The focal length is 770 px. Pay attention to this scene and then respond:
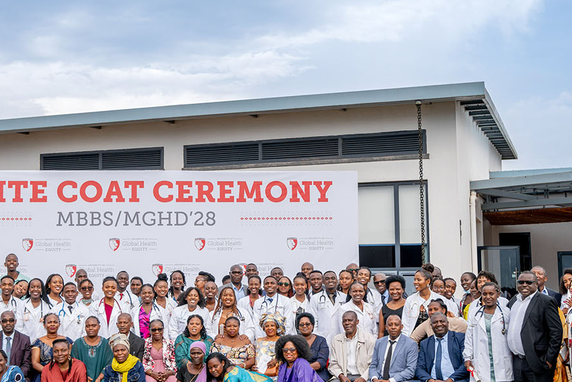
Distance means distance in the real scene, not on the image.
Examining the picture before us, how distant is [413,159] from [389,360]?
5.63m

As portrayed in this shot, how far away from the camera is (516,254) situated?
1394 centimetres

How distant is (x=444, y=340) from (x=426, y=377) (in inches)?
16.7

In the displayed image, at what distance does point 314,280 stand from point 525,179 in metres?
4.86

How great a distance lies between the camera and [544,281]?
291 inches

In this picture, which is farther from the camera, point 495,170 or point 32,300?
point 495,170

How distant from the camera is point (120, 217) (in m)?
11.6

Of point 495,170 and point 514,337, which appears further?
point 495,170

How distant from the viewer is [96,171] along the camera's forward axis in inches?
471

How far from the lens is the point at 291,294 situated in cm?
970

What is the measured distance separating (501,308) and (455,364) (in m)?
0.79

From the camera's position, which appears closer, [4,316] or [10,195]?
[4,316]

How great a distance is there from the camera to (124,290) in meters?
9.91

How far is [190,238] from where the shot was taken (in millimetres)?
11568

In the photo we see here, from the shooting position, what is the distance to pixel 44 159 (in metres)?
14.9

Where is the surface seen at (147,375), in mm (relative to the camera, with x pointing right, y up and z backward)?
(-1477, -1966, -8120)

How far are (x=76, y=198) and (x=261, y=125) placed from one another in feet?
12.6

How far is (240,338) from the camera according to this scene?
8.38m

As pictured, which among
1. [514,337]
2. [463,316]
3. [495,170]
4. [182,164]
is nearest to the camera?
[514,337]

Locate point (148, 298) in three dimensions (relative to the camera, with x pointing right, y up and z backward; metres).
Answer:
(-1.66, -1.30, -9.20)

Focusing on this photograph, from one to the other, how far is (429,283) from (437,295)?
0.22 meters

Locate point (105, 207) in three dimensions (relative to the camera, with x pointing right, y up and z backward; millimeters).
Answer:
(-2768, -252, -11598)

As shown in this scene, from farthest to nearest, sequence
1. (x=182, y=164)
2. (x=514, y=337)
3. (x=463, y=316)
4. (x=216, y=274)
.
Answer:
(x=182, y=164)
(x=216, y=274)
(x=463, y=316)
(x=514, y=337)
